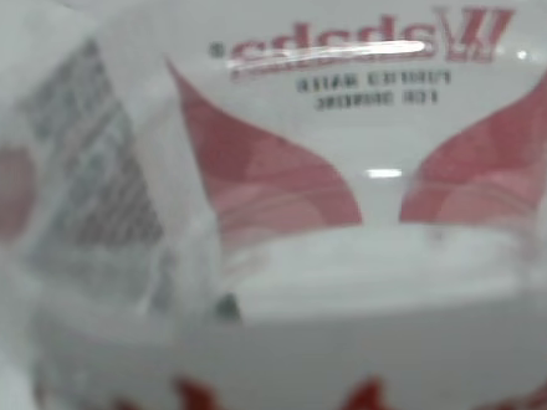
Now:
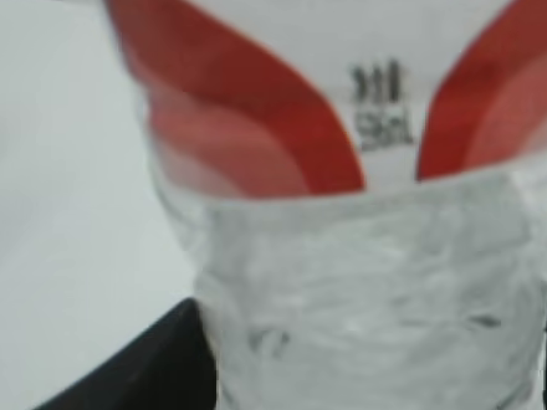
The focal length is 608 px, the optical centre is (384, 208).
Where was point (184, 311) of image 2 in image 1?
on the gripper
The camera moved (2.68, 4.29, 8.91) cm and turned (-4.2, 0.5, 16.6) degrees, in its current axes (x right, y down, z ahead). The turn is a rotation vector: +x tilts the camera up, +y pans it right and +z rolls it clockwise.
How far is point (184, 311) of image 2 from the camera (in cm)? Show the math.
Match in image 1: it moves with the camera, so can't triangulate
Depth by eye: about 10.9 cm
